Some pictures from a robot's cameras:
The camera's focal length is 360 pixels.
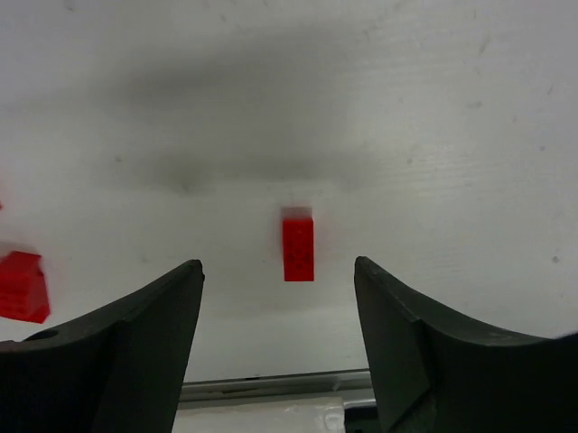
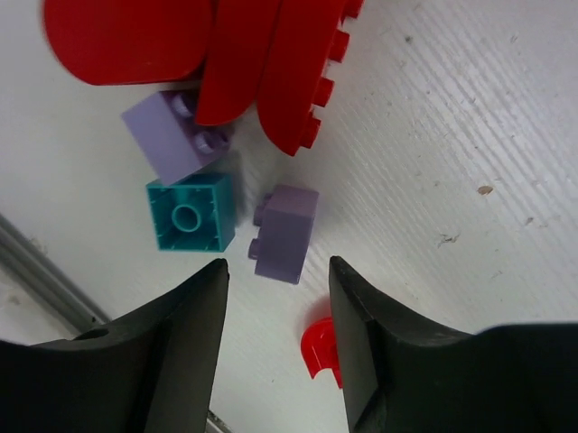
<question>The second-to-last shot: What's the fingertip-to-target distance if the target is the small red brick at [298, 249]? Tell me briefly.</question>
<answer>Around 3.5 centimeters to the small red brick at [298, 249].</answer>
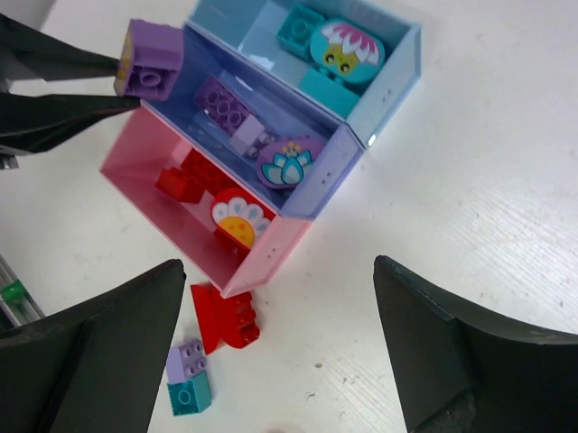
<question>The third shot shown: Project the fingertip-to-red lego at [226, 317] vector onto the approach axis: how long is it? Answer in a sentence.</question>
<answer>I'd say 5.1 centimeters.</answer>
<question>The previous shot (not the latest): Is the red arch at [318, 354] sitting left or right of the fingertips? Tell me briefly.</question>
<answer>right</answer>
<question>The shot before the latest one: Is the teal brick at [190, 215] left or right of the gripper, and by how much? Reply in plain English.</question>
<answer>Roughly 4.1 centimeters to the left for the teal brick at [190, 215].</answer>
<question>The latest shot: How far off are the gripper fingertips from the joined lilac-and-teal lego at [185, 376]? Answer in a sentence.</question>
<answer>I estimate 23.0 centimeters.</answer>
